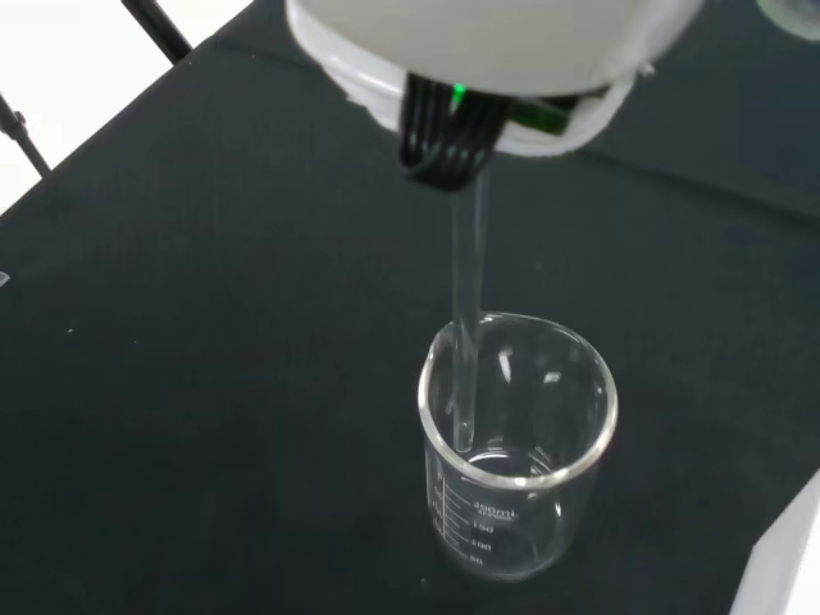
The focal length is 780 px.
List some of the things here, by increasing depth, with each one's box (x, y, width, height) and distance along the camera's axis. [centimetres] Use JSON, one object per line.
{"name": "clear glass beaker", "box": [419, 314, 199, 266], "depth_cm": 26.3}
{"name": "black metal tripod", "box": [122, 0, 69, 64], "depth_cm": 57.5}
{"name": "black metal tripod", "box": [0, 95, 50, 82], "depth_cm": 103.9}

